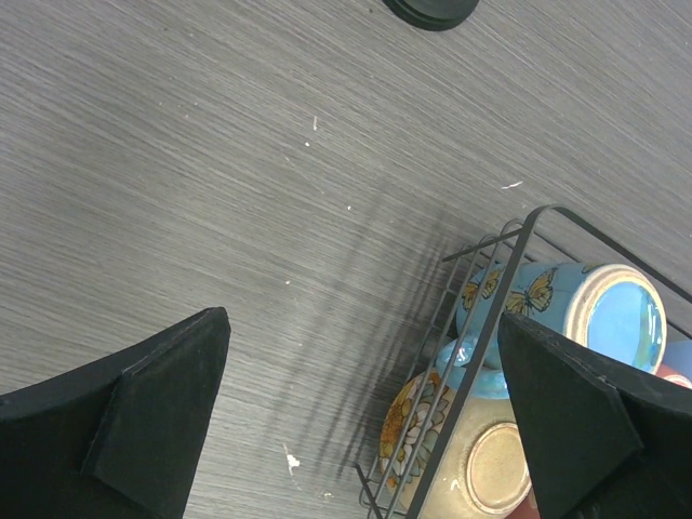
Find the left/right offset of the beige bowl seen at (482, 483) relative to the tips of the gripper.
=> 2.9in to the right
